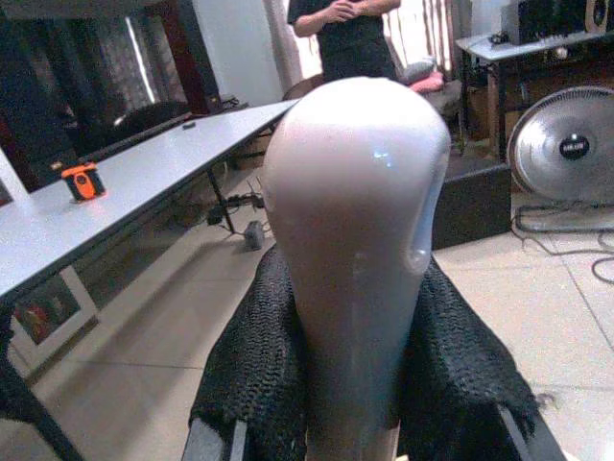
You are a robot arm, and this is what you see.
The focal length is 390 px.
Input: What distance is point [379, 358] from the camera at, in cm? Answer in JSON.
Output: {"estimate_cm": 6.3}
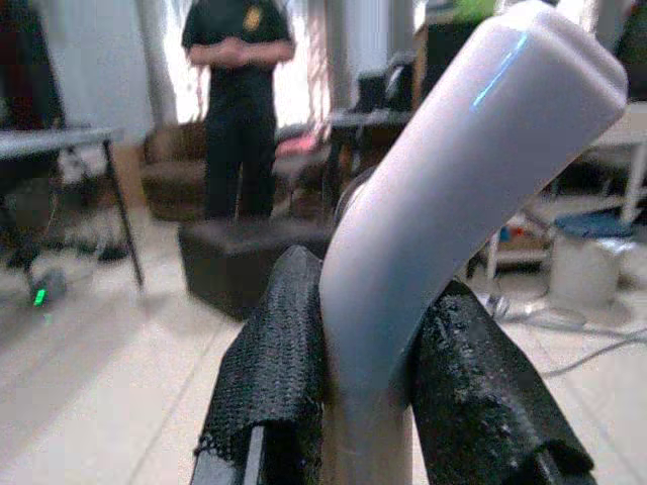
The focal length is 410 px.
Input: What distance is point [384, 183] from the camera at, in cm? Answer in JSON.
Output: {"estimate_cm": 7.2}
